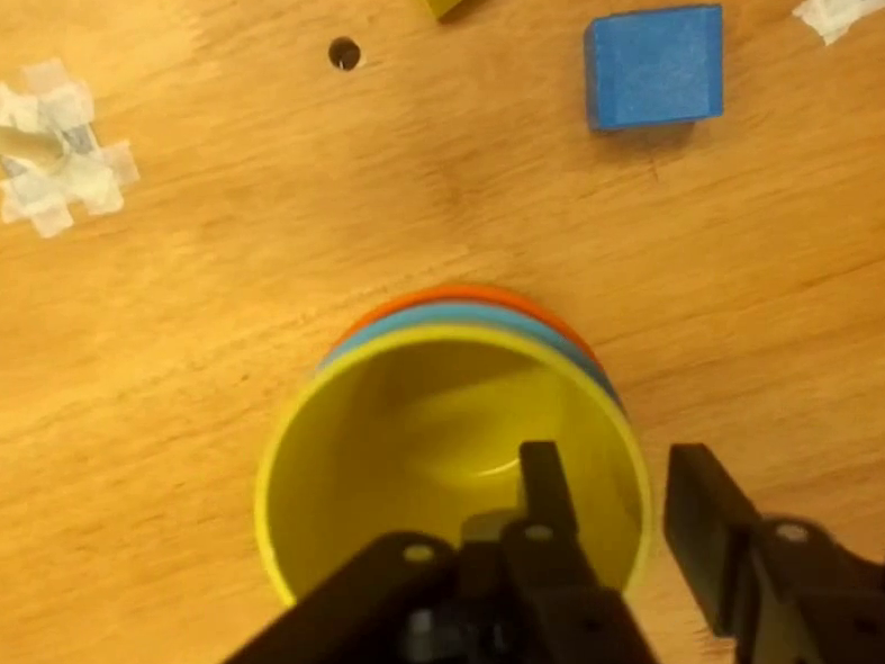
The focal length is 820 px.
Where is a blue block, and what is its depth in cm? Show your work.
Position in the image: (657, 69)
Edges: (585, 75), (722, 60)
Apparent size = sqrt((722 - 585)**2 + (75 - 60)**2) = 138 px
Physical size ~ 3.7 cm
Depth = focal length * physical size / apparent size = 820 * 3.7 / 138 = 22.0 cm
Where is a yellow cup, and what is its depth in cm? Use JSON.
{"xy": [391, 441], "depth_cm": 24.7}
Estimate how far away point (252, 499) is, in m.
0.305
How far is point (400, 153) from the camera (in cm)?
26.3
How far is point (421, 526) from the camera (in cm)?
23.3
